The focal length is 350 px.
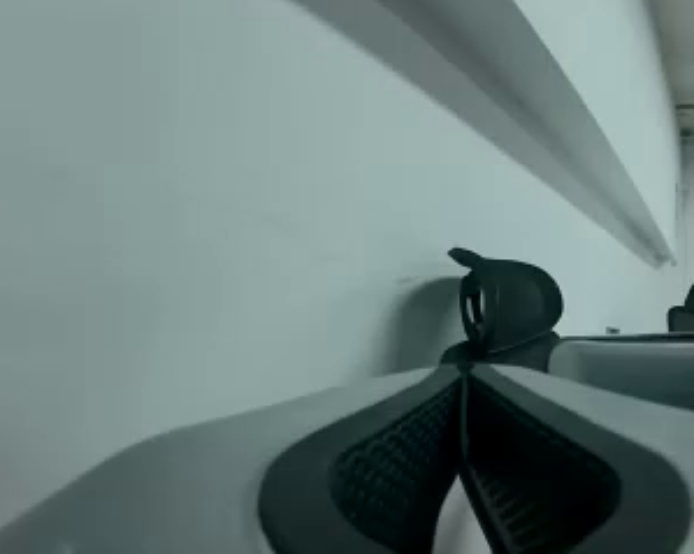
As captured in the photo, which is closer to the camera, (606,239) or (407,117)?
(407,117)

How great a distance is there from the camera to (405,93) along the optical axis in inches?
19.98

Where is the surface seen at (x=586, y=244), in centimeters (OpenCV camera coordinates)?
(80.9, -8.3, 101.4)

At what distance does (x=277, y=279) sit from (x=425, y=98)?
37.6 centimetres

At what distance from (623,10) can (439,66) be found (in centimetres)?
108.7

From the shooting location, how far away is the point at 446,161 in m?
0.586

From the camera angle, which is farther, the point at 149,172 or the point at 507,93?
the point at 507,93

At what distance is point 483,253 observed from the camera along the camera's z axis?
68.6 cm

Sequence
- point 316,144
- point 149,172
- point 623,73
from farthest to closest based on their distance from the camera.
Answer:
point 623,73 > point 316,144 > point 149,172

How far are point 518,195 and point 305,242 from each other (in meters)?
0.535

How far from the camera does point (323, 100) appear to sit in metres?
0.443

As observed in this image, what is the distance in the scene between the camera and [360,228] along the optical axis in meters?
0.515

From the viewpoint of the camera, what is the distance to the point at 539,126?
743mm

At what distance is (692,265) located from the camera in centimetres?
293.0

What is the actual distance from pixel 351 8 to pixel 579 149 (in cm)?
82.2

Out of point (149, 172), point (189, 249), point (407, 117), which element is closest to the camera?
point (149, 172)

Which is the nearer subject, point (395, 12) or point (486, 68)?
point (395, 12)

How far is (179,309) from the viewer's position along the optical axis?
40.7 cm

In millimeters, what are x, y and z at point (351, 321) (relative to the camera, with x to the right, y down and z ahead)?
(6, 64, 534)

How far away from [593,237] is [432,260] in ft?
2.802

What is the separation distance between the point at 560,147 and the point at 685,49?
8.663 ft

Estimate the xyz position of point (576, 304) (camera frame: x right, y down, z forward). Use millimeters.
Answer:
(753, 128, 1021)

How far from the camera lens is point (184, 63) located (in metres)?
0.349
